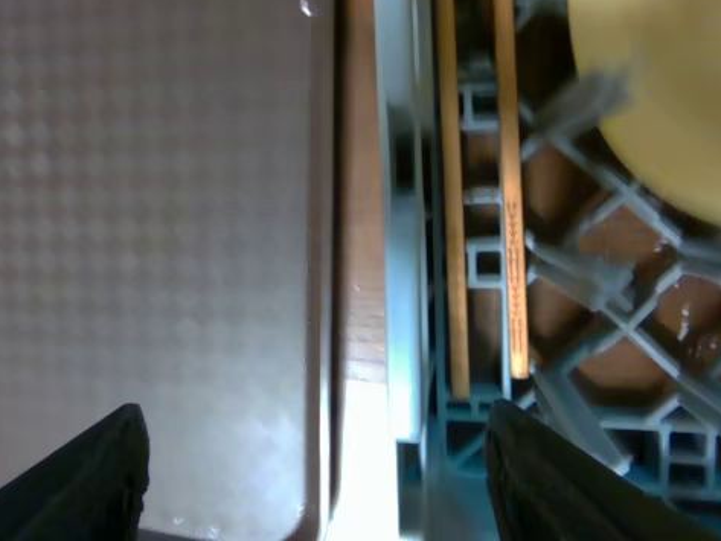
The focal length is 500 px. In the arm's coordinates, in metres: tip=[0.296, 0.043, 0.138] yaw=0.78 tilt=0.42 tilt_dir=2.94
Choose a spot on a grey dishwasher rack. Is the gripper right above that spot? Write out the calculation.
Grey dishwasher rack: at (410, 299)
Spot straight below the gripper: (379, 318)
Gap right in the image ≈ 0.017 m
Gap up in the image ≈ 0.023 m
Image right, in the arm's axes = (cos(yaw), sin(yaw)) = (cos(0.78), sin(0.78)) = (0.711, 0.703)
Image up, in the arm's axes = (-sin(yaw), cos(yaw)) = (-0.703, 0.711)
Move = gap right × image right + gap up × image up = 0.017 × (0.711, 0.703) + 0.023 × (-0.703, 0.711) = (-0.004, 0.028) m
Goal = tip + move = (0.296, 0.043) + (-0.004, 0.028) = (0.292, 0.071) m
Distance to move = √((-0.004)² + 0.028²) = 0.028 m
Lined up (within 0.02 m)? 0.028 ≥ 0.02, so no
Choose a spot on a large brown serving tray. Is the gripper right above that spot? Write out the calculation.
Large brown serving tray: at (84, 221)
Spot straight below the gripper: (379, 318)
Gap right in the image ≈ -0.157 m
Gap up in the image ≈ 0.043 m
Image right, in the arm's axes = (cos(yaw), sin(yaw)) = (cos(0.78), sin(0.78)) = (0.711, 0.703)
Image up, in the arm's axes = (-sin(yaw), cos(yaw)) = (-0.703, 0.711)
Move = gap right × image right + gap up × image up = -0.157 × (0.711, 0.703) + 0.043 × (-0.703, 0.711) = (-0.142, -0.080) m
Goal = tip + move = (0.296, 0.043) + (-0.142, -0.080) = (0.154, -0.037) m
Distance to move = √((-0.142)² + (-0.080)²) = 0.163 m
Lined up (within 0.02 m)? 0.163 ≥ 0.02, so no
